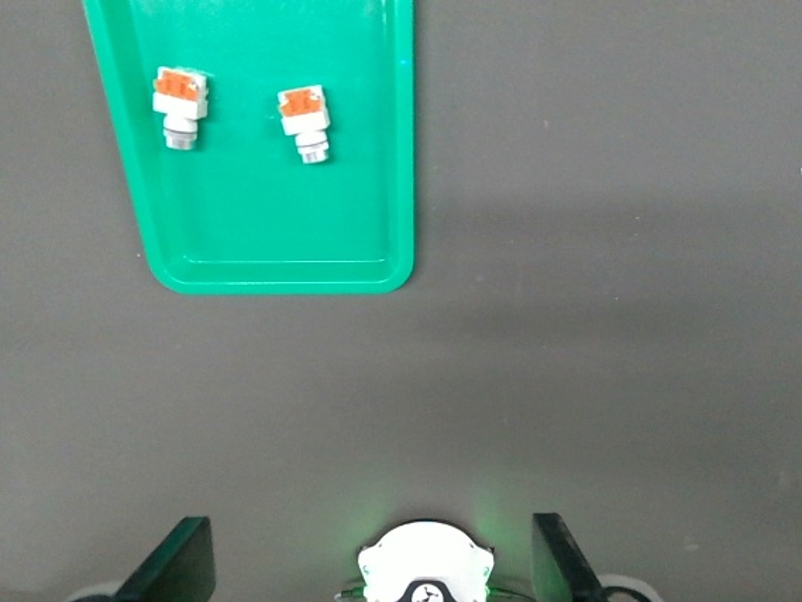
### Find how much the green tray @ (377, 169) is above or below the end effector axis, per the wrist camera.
Up by 197 millimeters.

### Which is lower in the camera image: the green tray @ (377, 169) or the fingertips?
The fingertips.

